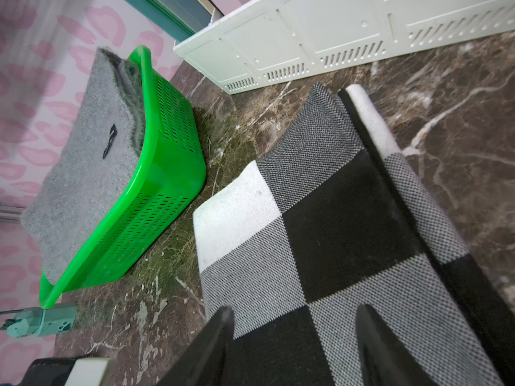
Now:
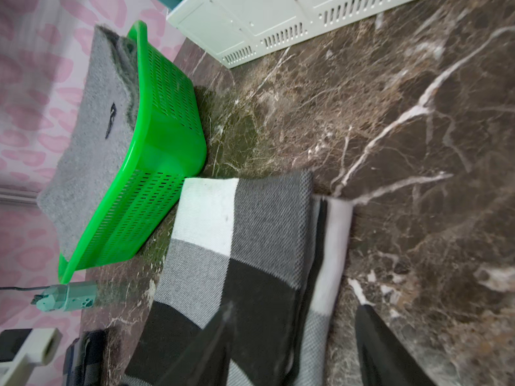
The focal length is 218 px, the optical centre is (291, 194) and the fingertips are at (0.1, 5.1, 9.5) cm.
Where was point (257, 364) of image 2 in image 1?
out of view
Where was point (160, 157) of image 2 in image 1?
[162, 180]
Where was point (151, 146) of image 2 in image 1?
[154, 169]
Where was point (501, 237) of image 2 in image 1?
[485, 267]
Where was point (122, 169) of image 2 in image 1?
[126, 193]
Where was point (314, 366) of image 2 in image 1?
out of view
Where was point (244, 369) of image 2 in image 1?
out of view
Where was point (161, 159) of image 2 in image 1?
[162, 182]
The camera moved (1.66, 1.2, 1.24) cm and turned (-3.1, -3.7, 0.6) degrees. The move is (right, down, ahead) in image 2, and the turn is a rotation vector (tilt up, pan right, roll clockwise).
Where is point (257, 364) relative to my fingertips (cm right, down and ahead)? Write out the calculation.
Match in image 1: out of view, so can't triangulate
Depth: about 16.9 cm
Right of the camera: about -2.6 cm
Down from the camera: about 12.3 cm
Offset = (right, down, depth) - fingertips = (-2.6, 12.3, 16.9) - (0.1, 5.1, 9.5) = (-2.7, 7.2, 7.4) cm
Between the fingers? no
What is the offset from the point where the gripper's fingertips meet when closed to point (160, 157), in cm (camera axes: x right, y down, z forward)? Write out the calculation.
Match in image 1: (162, 180)
Lens distortion: small
With the camera's turn undone = (162, 180) rotated by (3.1, 3.7, -0.6) degrees = (180, 170)
Shift in x = 180 - 160 = 20 px
Pixels from centre = 180 - 291 = -111 px
Depth = (focal length * move right - pixels from centre * move ahead) / shift = (218 * 1.66 - (-111) * 1.24) / 20 = (361.88 - (-137.64)) / 20 = 499.52 / 20 = 25.0 cm
Right of the camera: about -15.0 cm
Down from the camera: about -4.0 cm
Offset = (right, down, depth) - fingertips = (-15.0, -4.0, 25.0) - (0.1, 5.1, 9.5) = (-15.1, -9.1, 15.5) cm
Between the fingers? no
